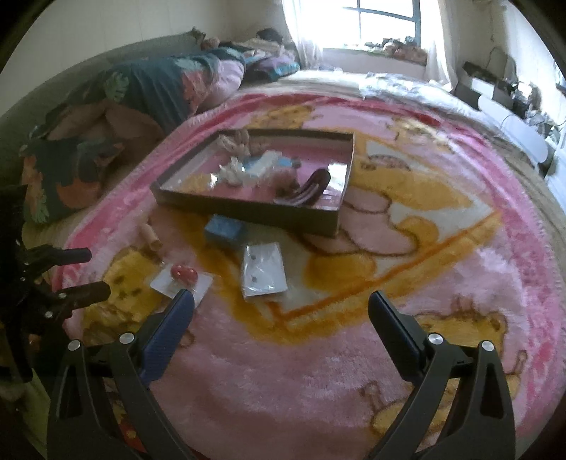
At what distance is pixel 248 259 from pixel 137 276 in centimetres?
14.7

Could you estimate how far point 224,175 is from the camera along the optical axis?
329 mm

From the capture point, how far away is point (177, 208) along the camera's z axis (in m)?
0.313

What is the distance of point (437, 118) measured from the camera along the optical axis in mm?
510

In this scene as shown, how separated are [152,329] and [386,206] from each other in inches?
11.45

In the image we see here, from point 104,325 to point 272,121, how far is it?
0.562 m

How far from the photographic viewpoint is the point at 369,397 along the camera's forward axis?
12.4 centimetres

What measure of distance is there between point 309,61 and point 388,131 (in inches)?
91.39

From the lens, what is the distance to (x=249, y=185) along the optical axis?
329mm

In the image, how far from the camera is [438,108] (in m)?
0.580

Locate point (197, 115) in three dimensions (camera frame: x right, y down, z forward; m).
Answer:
(-0.255, -0.360, 0.566)

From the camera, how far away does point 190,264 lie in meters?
0.233

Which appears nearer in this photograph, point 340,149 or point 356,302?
point 356,302

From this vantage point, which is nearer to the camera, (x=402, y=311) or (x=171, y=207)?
(x=402, y=311)

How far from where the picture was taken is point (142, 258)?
24.4 cm

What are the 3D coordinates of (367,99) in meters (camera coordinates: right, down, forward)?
(0.309, -0.473, 0.619)

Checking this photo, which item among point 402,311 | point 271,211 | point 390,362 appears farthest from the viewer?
point 271,211

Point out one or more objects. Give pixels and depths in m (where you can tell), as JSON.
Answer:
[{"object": "dark shallow tray", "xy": [247, 210], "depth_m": 0.257}, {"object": "bag", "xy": [263, 272], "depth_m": 0.209}, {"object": "small blue box", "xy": [226, 228], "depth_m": 0.237}, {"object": "folded floral quilt", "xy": [117, 105]}, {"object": "window", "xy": [382, 21]}]
